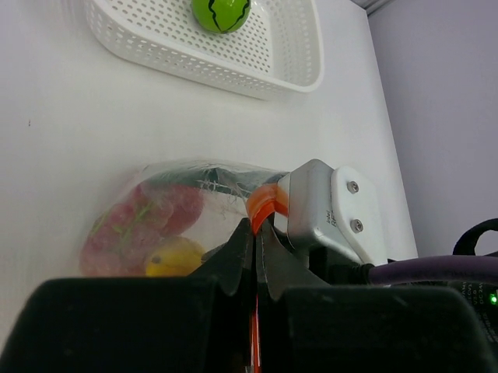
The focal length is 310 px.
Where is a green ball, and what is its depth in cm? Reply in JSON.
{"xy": [220, 15], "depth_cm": 41.2}
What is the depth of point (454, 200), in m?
0.697
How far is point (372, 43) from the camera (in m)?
0.803
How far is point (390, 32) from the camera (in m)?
0.809
